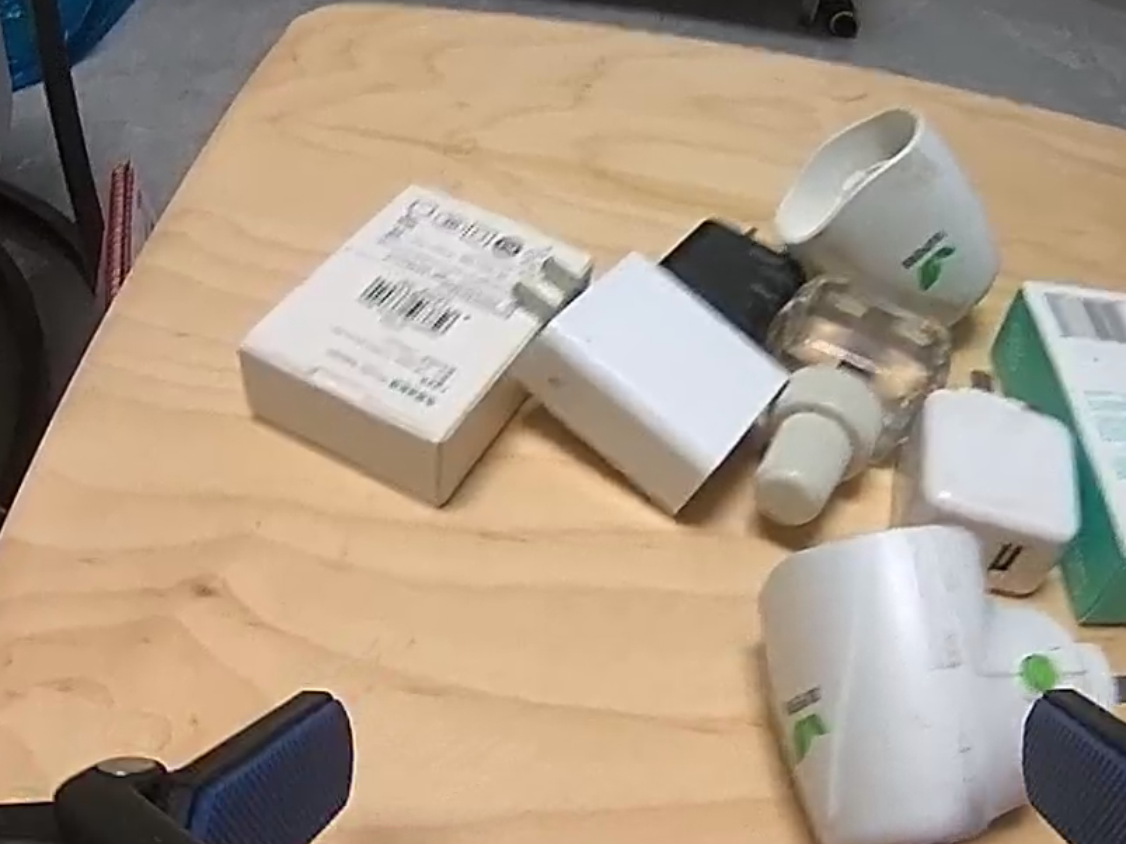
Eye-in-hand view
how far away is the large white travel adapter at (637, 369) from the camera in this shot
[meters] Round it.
Roughly 0.23 m from the viewpoint.

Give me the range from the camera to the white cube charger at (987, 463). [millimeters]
240 mm, roughly.

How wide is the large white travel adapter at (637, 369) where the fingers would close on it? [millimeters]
roughly 50 mm

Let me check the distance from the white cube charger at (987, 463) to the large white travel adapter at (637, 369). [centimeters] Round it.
Straight line: 8 cm.

